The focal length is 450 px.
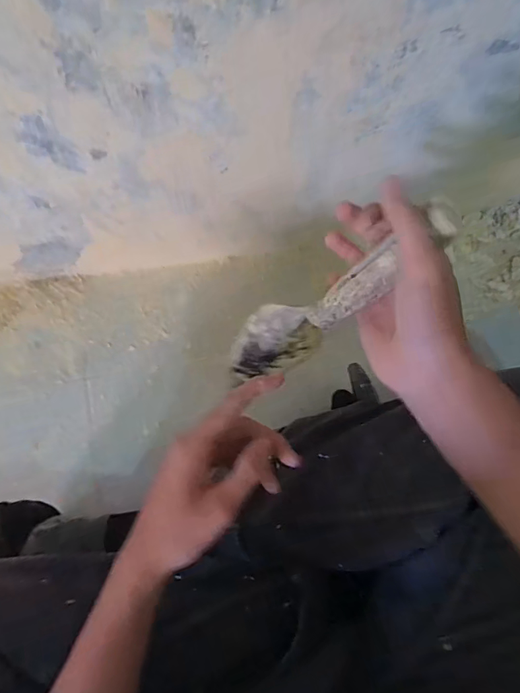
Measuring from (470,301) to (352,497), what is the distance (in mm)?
357

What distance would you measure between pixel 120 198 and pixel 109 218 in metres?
0.034

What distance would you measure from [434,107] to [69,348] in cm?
48.8

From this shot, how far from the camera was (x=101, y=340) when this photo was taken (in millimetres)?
583

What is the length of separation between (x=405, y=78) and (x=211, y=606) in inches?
18.99

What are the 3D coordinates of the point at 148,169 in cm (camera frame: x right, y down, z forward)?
(-10.5, -16.7, 42.4)

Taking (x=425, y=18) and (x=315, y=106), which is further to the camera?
(x=315, y=106)

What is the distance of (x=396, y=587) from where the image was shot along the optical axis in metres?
0.397

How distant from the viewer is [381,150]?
0.446 meters

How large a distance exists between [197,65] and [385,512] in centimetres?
37.0

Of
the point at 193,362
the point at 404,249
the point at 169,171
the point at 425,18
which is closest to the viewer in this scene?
the point at 404,249

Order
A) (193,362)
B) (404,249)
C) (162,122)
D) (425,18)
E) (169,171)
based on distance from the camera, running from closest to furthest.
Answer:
(404,249) → (425,18) → (162,122) → (169,171) → (193,362)

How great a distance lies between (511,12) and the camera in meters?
0.319

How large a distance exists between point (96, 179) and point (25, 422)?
308 mm

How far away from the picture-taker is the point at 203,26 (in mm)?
294

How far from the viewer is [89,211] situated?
47.0cm

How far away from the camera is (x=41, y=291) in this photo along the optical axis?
23.30 inches

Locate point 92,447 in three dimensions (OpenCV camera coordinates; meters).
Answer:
(-0.204, 0.123, 0.549)

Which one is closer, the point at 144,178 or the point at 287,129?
the point at 287,129

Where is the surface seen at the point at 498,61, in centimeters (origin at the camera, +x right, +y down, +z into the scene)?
(19.0, -22.7, 35.8)

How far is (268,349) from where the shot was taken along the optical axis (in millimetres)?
414

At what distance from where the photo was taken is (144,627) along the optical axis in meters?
0.307

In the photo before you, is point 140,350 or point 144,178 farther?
point 140,350
